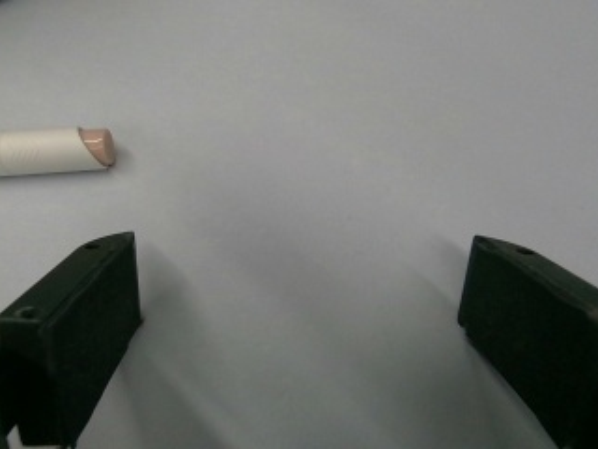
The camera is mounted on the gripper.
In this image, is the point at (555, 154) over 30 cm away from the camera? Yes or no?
No.
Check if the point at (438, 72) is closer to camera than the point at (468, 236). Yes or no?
No.
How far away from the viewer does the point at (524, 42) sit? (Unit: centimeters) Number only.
16.0
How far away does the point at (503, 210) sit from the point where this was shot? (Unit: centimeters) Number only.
12.3
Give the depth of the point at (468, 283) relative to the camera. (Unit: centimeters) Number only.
8.9
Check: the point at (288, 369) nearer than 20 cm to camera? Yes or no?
Yes.
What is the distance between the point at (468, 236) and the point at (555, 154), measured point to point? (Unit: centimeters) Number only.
4.5
